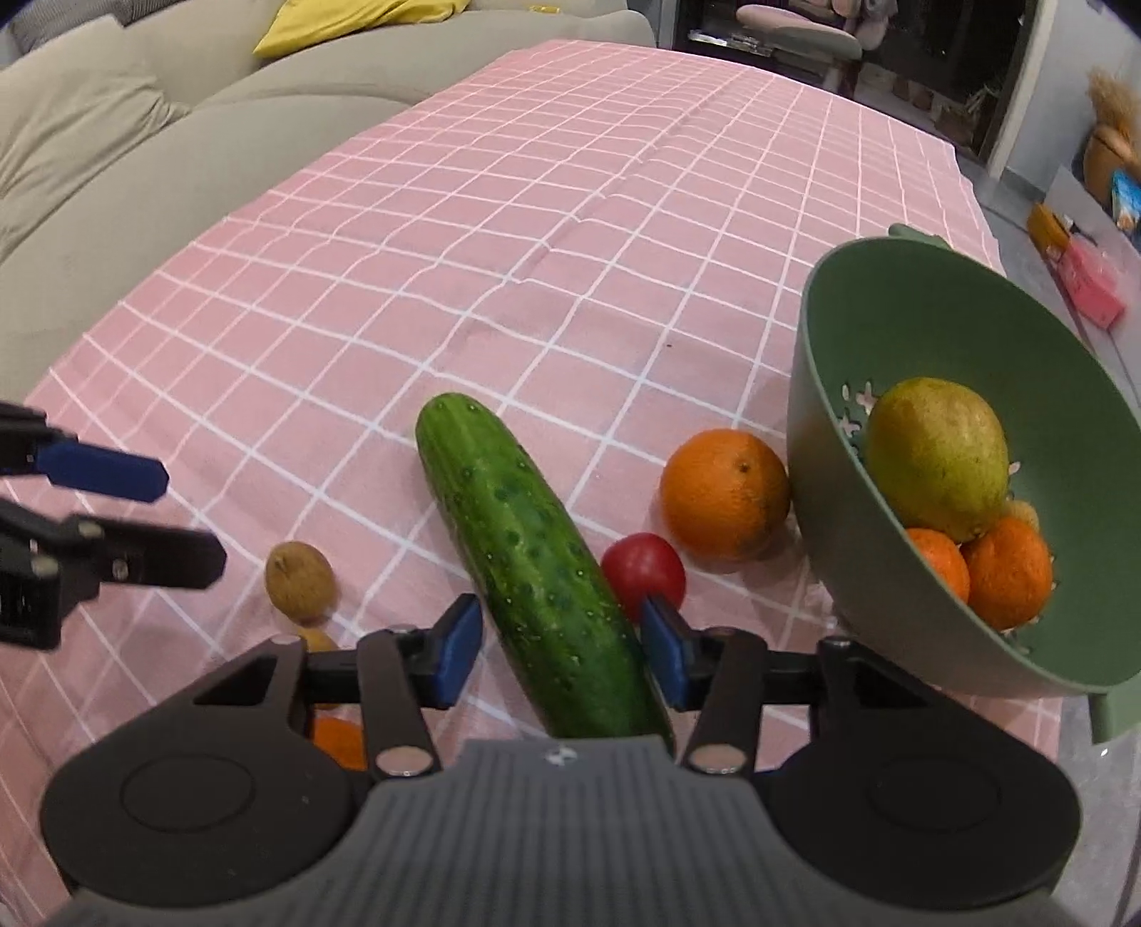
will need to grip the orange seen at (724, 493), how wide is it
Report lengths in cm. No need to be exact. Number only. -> 5
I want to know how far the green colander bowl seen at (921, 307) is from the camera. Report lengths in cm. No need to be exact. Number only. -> 20
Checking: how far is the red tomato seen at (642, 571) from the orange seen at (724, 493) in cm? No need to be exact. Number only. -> 4
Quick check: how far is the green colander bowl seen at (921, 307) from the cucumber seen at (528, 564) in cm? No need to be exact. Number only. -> 21
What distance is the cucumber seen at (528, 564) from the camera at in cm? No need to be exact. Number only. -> 15
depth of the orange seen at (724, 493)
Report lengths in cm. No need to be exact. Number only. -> 17
